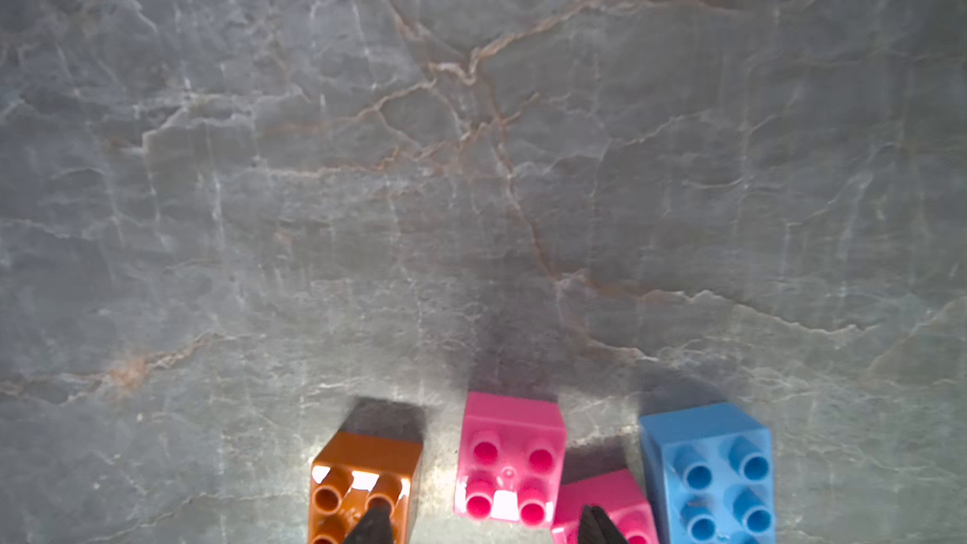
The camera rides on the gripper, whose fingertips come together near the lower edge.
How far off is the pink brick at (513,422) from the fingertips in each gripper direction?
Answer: right by 0.009 m, up by 0.013 m and forward by 0.023 m
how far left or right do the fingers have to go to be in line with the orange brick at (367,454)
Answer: left by 0.038 m
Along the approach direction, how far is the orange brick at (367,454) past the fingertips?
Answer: 0.027 m
